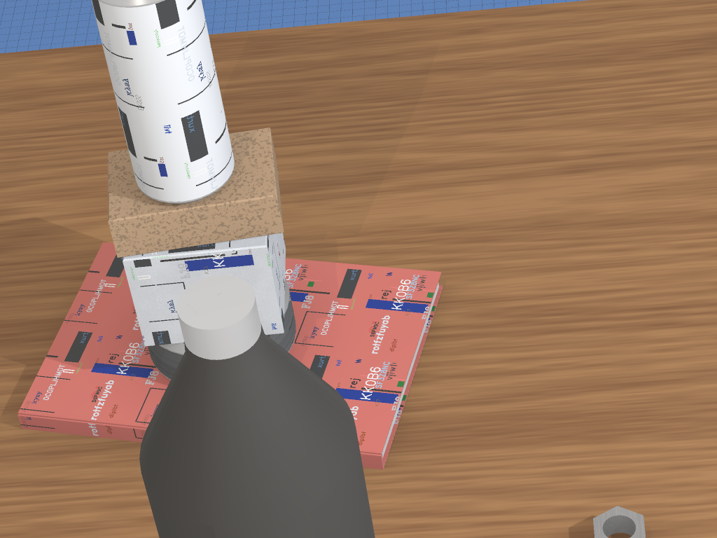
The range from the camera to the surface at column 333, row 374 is 119.7 cm.
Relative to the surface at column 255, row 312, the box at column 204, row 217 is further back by 31.7 cm.
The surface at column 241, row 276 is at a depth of 114.5 cm.
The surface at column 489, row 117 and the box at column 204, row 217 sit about 30.2 cm from each other.
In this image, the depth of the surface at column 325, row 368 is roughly 120.1 cm.
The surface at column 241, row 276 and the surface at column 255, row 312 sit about 33.9 cm from each other.
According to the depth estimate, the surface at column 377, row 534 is 112.3 cm from the camera.
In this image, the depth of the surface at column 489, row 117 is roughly 136.8 cm.
